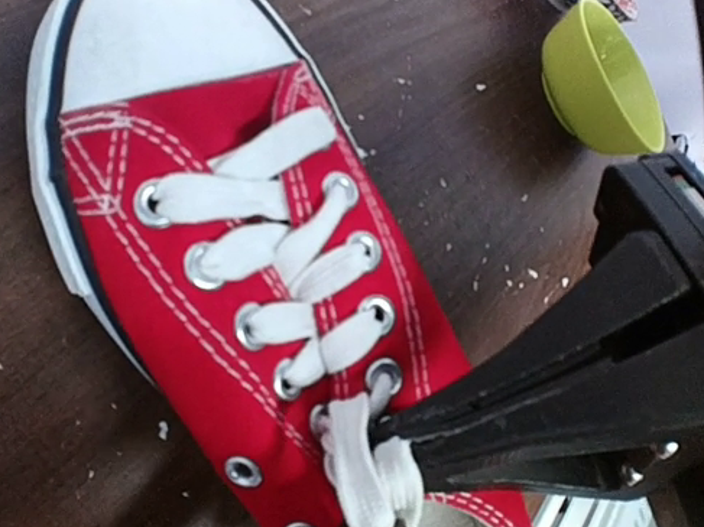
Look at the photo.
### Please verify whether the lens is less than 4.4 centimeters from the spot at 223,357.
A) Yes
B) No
B)

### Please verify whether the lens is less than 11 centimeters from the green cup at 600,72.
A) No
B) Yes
A)

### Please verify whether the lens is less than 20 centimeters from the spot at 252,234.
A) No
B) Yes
B)

